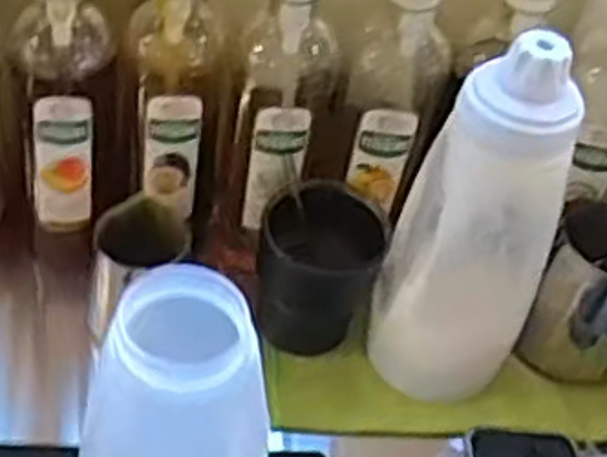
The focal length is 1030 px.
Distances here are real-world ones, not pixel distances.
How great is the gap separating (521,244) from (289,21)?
0.20 metres

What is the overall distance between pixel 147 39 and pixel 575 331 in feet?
1.25

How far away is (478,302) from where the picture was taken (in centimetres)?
68.7

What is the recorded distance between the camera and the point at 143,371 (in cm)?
44.5

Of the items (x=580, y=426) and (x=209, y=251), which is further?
(x=209, y=251)

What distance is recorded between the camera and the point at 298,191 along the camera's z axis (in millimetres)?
714

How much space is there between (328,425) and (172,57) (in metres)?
0.27

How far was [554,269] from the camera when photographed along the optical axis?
73.9 cm

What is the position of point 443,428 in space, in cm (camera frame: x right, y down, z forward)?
(9.5, 13.9, 72.8)

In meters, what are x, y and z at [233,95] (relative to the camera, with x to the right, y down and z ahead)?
(-0.050, -0.094, 0.726)

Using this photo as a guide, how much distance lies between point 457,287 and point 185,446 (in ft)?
0.85

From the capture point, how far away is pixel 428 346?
715 millimetres

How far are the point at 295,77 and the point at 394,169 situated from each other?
10.2 centimetres

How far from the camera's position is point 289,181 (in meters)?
0.72

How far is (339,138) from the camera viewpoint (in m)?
0.73

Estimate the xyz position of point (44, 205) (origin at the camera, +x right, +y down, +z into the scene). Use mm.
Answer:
(-188, -17, 733)

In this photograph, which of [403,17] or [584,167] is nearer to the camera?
[403,17]

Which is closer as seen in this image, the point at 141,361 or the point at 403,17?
the point at 141,361

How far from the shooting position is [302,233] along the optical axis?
0.72 m

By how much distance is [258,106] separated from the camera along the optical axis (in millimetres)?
703

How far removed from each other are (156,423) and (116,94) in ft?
1.03

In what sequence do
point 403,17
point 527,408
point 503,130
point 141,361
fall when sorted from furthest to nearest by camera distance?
point 527,408 → point 403,17 → point 503,130 → point 141,361

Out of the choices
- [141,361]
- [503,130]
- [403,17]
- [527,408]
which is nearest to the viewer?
[141,361]
